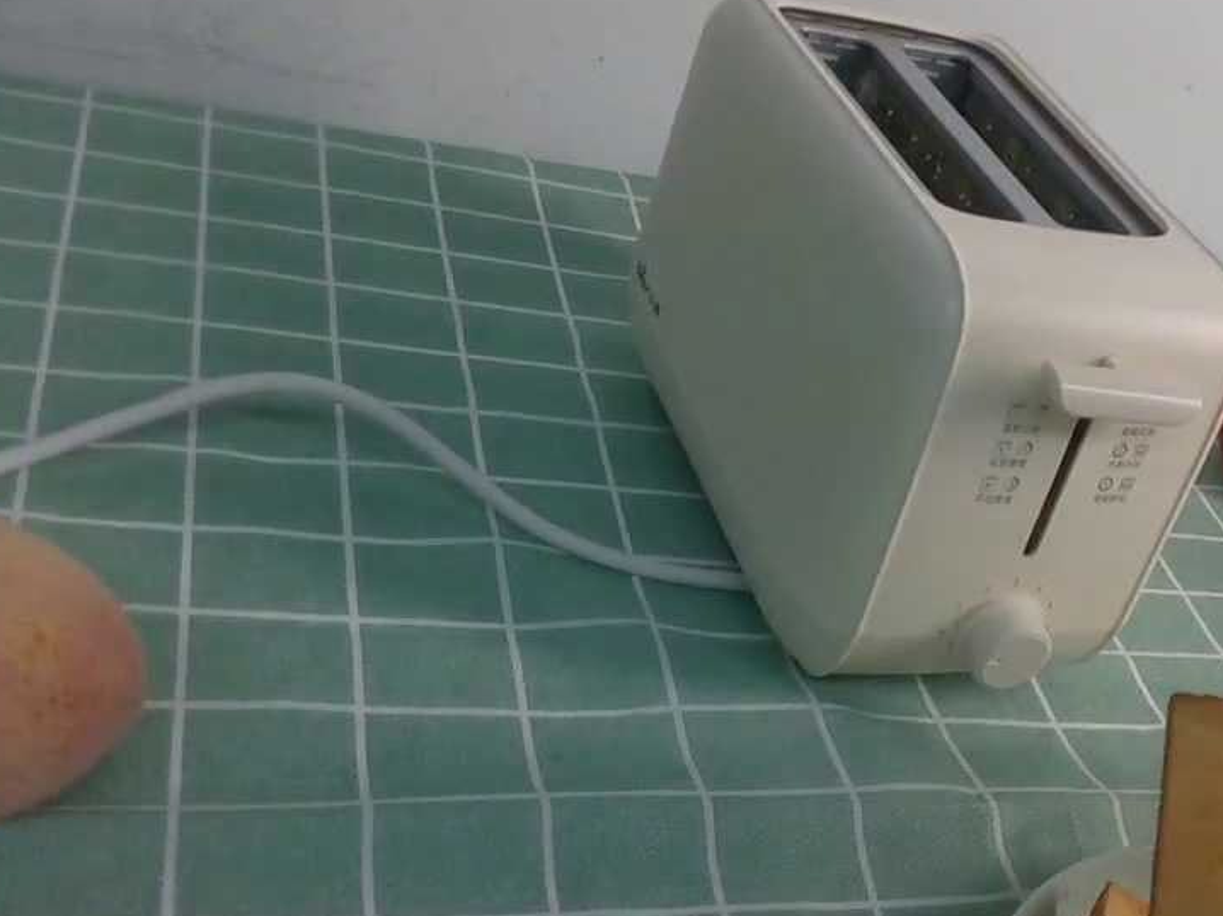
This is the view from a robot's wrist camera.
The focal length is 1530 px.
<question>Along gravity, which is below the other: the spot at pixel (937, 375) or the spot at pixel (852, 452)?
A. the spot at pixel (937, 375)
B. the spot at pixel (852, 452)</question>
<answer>B. the spot at pixel (852, 452)</answer>
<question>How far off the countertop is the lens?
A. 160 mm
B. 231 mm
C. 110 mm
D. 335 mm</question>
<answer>D. 335 mm</answer>
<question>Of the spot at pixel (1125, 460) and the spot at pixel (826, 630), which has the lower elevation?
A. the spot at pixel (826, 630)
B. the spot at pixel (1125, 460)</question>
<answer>A. the spot at pixel (826, 630)</answer>
